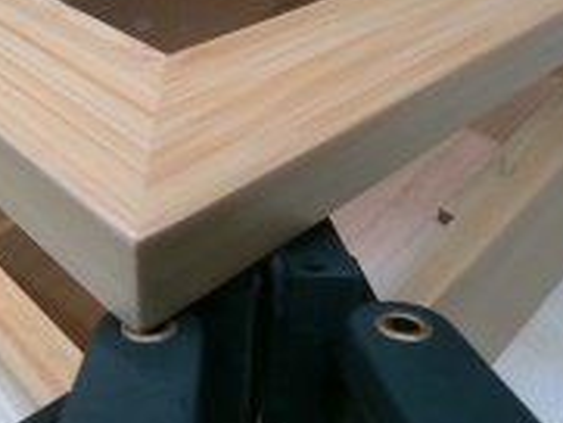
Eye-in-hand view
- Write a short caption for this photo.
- The mitred corner of a pale wooden frame above dark gripper fingers.
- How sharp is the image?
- It is somewhat soft and low in resolution, though the main edges and wood grain are still visible.
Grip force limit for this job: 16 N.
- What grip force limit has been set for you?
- 16 N
- Pick the nearer of pixel (517, 219) and pixel (73, 48). Return JSON.
- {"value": "pixel (73, 48)"}
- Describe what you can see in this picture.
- A light wooden frame with a mitred corner and a dark brown inset sits raised over another wooden part, with your dark gripper fingers, which have metal-rimmed holes, at the bottom edge.
- Need depth of the lid @ (172, 97) from the camera. I need it in cm. Return JSON.
- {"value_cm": 8.1}
- From where the camera sits, does pixel (353, 32) lie nearer than pixel (455, 374)? Return JSON.
- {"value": false}
